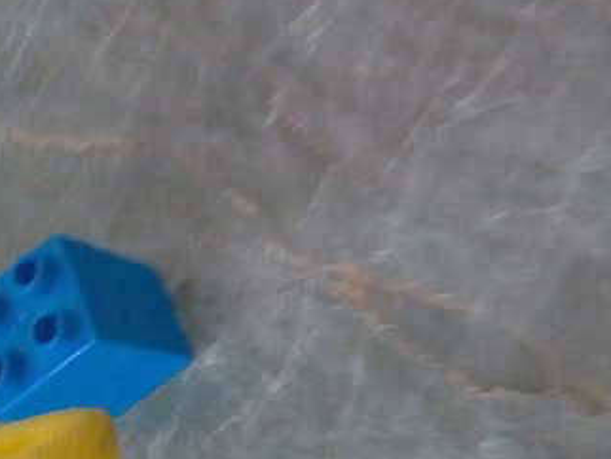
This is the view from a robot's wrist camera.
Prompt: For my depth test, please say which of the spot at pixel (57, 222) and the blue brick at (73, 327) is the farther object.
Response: The spot at pixel (57, 222) is deeper.

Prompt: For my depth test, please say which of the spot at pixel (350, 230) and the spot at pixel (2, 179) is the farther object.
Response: The spot at pixel (2, 179) is deeper.

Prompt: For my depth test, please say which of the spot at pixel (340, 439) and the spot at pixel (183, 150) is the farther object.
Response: The spot at pixel (183, 150) is deeper.

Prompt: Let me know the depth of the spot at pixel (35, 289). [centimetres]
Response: That's 18.2 centimeters.

